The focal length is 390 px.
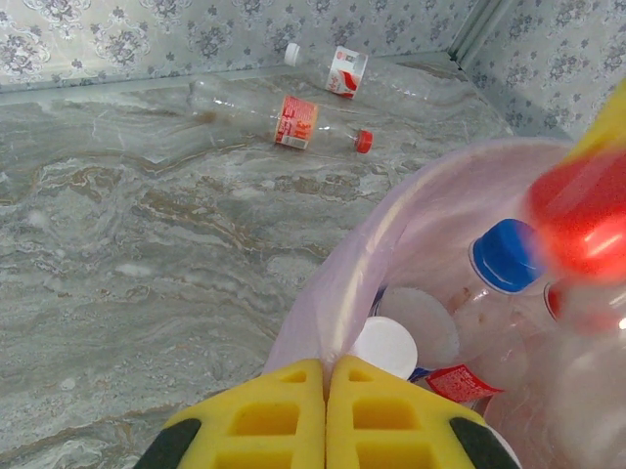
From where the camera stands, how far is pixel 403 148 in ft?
1.95

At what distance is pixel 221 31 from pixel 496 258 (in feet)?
1.70

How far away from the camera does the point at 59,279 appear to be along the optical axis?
1.185 ft

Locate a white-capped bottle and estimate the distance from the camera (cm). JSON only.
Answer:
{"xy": [342, 70], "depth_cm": 56.6}

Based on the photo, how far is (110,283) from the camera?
14.67 inches

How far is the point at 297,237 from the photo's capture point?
45.8 cm

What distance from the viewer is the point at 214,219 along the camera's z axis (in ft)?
1.44

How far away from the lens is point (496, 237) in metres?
0.17

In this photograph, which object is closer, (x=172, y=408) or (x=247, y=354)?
(x=172, y=408)

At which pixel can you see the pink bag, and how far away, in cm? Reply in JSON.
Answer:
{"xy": [391, 210], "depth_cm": 12.2}

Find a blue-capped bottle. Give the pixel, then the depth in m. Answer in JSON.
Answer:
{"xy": [507, 256], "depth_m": 0.170}

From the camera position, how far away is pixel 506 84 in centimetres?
77.4

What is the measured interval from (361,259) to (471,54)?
0.86m

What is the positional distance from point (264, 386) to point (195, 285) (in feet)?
1.12

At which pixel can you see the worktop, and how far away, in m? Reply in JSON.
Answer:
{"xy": [147, 264], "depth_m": 0.392}

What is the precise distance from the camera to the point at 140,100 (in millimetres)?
499

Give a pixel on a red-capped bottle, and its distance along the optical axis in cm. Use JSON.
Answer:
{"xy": [293, 119], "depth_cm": 47.4}

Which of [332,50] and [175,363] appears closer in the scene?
[175,363]

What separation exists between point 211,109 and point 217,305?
279 mm

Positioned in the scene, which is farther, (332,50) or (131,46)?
(332,50)

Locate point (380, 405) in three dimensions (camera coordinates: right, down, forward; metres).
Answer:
(0.011, 0.031, 0.070)

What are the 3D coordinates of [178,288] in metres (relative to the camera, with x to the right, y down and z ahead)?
(-0.142, 0.054, 0.389)
